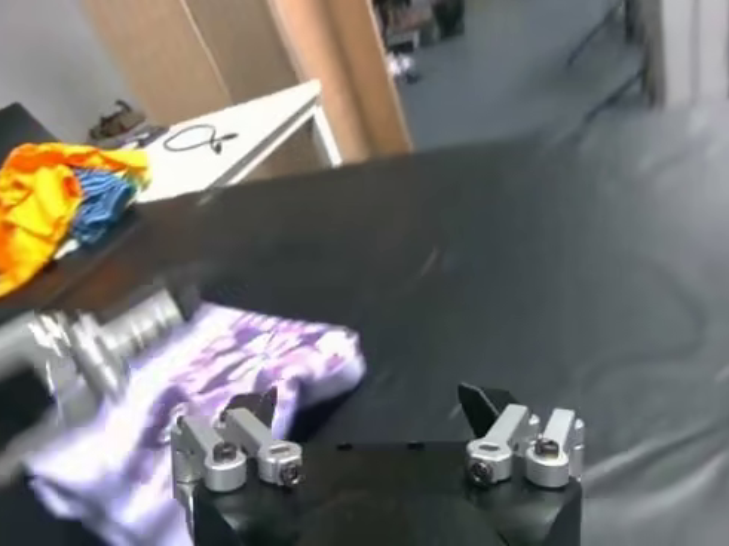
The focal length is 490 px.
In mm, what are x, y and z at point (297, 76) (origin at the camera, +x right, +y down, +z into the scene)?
(-279, -815, 2030)

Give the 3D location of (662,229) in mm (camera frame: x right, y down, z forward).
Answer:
(216, -32, 361)

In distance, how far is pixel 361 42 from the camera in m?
2.151

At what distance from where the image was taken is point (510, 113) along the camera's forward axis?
2784mm

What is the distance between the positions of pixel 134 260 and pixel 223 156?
1.271 feet

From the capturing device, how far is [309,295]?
0.461 metres

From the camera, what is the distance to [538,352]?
31.2 cm

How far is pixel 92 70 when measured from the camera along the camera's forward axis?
149.47 inches

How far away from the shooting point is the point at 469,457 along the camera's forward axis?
149 millimetres

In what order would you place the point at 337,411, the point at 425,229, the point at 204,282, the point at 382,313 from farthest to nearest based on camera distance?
1. the point at 204,282
2. the point at 425,229
3. the point at 382,313
4. the point at 337,411

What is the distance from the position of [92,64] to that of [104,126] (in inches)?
34.15

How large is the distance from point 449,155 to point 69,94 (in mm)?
4029

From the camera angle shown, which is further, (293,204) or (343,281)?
(293,204)

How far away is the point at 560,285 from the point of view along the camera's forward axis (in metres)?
0.353

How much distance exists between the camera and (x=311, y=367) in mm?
342

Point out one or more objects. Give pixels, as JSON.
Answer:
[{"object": "shirt", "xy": [239, 379]}]

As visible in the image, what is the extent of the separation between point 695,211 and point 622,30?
3.500m

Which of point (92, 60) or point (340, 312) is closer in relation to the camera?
point (340, 312)
